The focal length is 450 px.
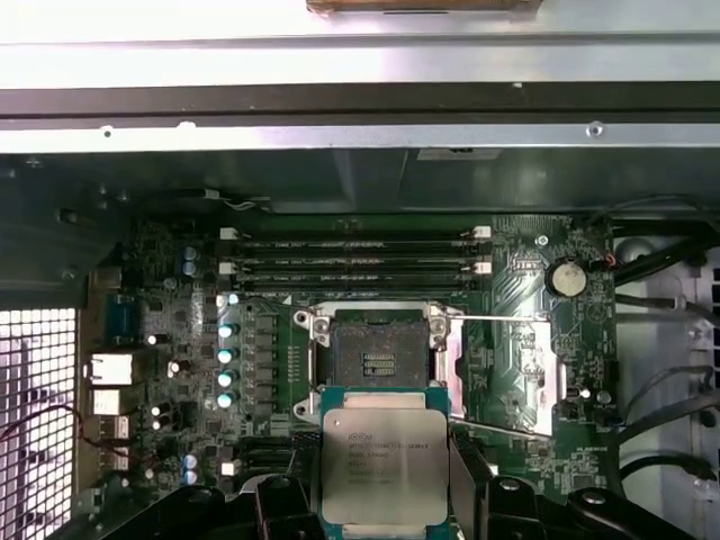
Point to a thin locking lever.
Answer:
[492,317]

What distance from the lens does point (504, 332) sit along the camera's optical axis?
0.881 feet

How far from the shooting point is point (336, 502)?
0.490ft

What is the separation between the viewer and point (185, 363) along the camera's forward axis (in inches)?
10.55

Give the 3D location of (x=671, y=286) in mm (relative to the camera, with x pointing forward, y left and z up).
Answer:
(284, -202, -8)

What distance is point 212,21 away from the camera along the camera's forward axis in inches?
11.73

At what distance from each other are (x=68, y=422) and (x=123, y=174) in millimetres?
136

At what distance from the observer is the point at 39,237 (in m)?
0.180

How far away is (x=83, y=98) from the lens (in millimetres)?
127

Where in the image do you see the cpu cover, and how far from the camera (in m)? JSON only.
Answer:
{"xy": [501, 371], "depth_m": 0.267}

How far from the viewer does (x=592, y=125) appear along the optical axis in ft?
0.402

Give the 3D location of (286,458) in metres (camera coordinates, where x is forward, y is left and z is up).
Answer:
(0.263, 0.042, -0.109)

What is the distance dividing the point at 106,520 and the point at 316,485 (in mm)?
189

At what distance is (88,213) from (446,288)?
0.192 metres

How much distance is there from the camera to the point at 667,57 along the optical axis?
292mm

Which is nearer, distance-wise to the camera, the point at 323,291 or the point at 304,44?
the point at 323,291

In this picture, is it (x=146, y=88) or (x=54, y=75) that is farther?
(x=54, y=75)

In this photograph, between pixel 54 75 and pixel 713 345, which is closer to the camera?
pixel 713 345

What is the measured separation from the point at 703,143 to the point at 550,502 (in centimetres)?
10.4
